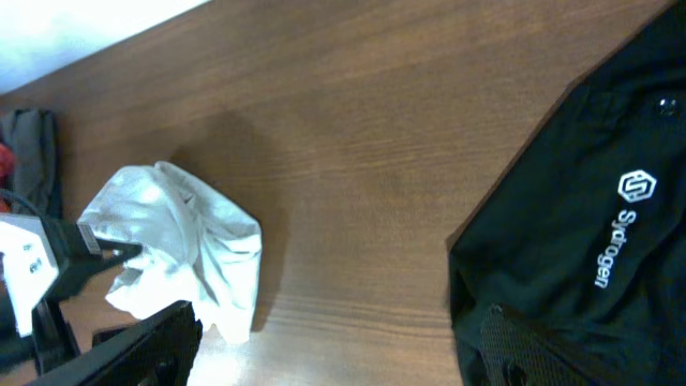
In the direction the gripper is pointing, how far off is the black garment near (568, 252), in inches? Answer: The black garment near (568, 252) is 6.6 in ahead.
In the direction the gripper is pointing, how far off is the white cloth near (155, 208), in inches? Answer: The white cloth near (155, 208) is 10.6 in ahead.
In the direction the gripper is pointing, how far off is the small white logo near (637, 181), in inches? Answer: The small white logo near (637, 181) is 6.8 in ahead.
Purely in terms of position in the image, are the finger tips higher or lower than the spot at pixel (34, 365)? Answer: In the image, the finger tips appear higher than the spot at pixel (34, 365).
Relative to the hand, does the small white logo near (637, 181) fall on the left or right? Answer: Right for the small white logo near (637, 181).
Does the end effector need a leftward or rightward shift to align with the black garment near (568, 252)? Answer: Right, I think.
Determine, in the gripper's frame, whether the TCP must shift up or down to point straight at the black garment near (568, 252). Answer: To aim directly at the black garment near (568, 252), the end effector must shift, in its own frame, down.
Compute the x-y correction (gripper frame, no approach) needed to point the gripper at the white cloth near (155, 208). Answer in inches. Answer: The alignment correction needed for the white cloth near (155, 208) in the end effector's frame is 8.1 in to the left and 4.2 in down.
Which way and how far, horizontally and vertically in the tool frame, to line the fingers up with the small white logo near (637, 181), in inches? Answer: In the end effector's frame, pointing the fingers straight at the small white logo near (637, 181) calls for a shift of 8.9 in to the right and 1.2 in down.
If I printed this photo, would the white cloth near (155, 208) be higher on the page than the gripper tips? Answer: Yes.
